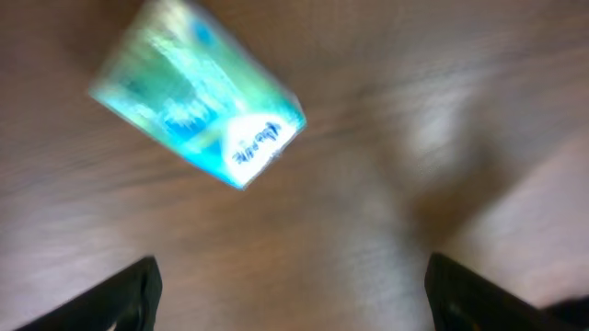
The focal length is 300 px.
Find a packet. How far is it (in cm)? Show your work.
Location: (182, 83)
Edges: (169, 148), (238, 45)
Span in pixels = √((238 - 169)² + (148 - 45)²) = 124 px
True span ≈ 4.9 cm
Depth = focal length × true span / span in pixels = 300 × 4.9 / 124 = 11.9 cm
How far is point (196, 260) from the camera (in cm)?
19.1
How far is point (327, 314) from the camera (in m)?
0.25
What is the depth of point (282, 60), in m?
0.14
